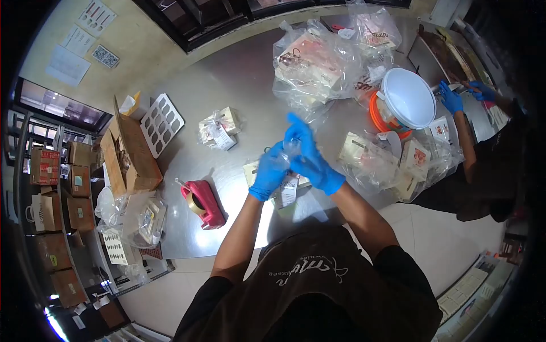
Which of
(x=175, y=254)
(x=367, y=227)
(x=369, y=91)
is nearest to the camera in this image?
(x=367, y=227)

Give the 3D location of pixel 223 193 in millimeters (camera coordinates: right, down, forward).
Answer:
(-184, 94, 681)

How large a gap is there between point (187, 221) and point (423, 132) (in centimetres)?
115.0

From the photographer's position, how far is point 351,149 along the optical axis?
1.726 ft

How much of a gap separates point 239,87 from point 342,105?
0.60 metres

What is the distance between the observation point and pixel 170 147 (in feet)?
2.55

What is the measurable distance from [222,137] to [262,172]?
1.064 feet

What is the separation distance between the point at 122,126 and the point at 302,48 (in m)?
0.89

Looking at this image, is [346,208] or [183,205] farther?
[183,205]

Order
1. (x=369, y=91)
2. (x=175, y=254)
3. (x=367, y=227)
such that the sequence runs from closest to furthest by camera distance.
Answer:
(x=367, y=227) < (x=369, y=91) < (x=175, y=254)

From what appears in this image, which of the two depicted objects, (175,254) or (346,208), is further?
(175,254)

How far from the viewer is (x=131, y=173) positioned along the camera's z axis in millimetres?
616

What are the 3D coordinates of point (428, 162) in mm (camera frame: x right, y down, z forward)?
(592, -25, 447)

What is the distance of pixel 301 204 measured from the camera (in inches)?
24.09

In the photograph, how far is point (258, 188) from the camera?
39.1 cm

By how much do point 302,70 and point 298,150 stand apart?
31.9 cm

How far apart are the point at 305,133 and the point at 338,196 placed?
0.15 metres

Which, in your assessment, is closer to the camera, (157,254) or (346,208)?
(346,208)

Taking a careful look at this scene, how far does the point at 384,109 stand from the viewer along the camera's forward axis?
19.13 inches

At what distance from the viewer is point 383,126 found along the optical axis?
0.57 meters

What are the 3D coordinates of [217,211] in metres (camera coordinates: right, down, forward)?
(-0.200, 0.161, 0.628)

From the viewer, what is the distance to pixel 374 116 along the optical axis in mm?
576

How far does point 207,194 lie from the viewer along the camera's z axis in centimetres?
65.2
